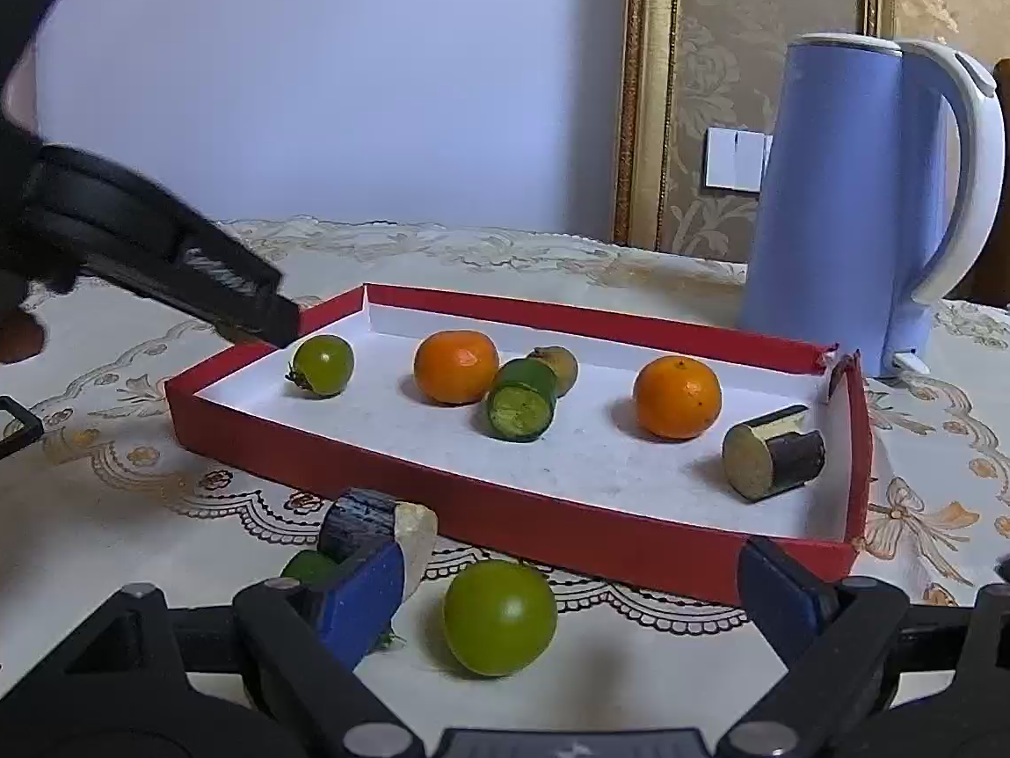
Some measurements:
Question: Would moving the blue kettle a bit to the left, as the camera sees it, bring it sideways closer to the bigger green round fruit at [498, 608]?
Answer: Yes.

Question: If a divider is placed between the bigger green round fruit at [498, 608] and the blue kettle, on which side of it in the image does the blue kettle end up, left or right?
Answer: Right.

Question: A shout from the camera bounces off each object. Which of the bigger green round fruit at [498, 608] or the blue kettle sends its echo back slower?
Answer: The blue kettle.

